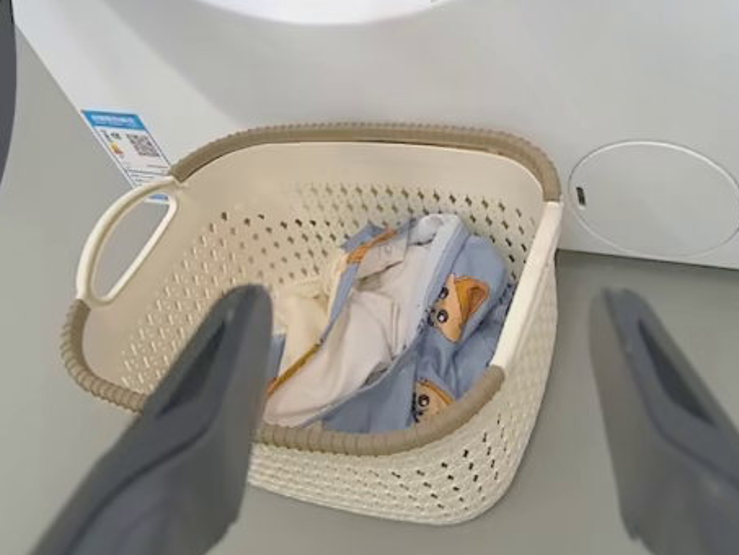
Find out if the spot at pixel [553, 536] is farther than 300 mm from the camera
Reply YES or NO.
YES

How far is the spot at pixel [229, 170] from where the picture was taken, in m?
0.565 m

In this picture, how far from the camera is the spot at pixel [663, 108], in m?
0.418 m

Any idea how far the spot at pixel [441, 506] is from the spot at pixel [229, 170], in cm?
27.1 cm

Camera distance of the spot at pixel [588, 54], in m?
0.410 m

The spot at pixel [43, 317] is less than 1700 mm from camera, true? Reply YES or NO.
YES

